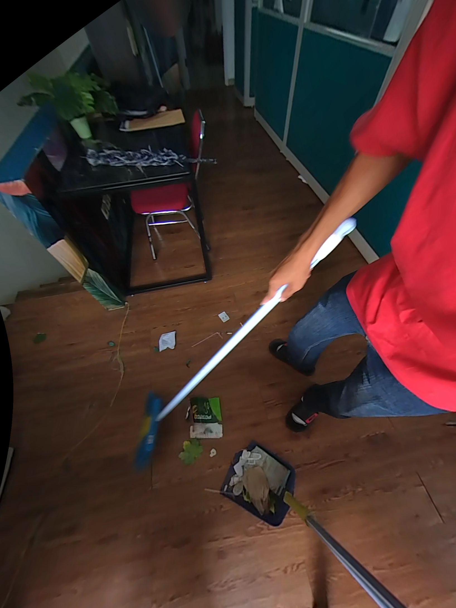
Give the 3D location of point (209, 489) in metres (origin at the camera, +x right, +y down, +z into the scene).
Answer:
(-0.085, 0.850, 1.006)

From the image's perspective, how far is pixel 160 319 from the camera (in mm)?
1515

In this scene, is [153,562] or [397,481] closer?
[153,562]

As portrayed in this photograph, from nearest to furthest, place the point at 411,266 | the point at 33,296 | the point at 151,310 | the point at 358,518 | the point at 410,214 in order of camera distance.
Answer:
the point at 410,214 < the point at 411,266 < the point at 358,518 < the point at 151,310 < the point at 33,296

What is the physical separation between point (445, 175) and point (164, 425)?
127.2 centimetres

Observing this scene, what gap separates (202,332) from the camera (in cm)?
144.5

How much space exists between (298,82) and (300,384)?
253.9cm

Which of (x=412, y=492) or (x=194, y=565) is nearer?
(x=194, y=565)

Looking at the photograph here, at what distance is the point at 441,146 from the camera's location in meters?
0.20

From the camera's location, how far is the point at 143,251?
6.424 feet

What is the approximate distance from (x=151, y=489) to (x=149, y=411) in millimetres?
345

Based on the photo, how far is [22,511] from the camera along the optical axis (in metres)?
0.99

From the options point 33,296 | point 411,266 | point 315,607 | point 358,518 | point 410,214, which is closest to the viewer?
point 410,214

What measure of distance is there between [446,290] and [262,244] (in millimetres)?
1683

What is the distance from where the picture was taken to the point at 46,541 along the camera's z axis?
0.92 meters

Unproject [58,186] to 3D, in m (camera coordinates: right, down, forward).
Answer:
(-0.798, -0.555, 1.038)

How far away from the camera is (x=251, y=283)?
5.438 feet

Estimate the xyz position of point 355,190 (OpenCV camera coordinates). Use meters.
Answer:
(0.215, -0.191, 0.370)

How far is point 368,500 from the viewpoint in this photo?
96.5 centimetres

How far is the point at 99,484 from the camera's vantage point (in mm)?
1020

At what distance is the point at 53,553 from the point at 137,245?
1855mm

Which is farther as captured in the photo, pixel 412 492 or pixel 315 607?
pixel 412 492

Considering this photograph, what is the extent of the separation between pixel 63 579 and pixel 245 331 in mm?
1249
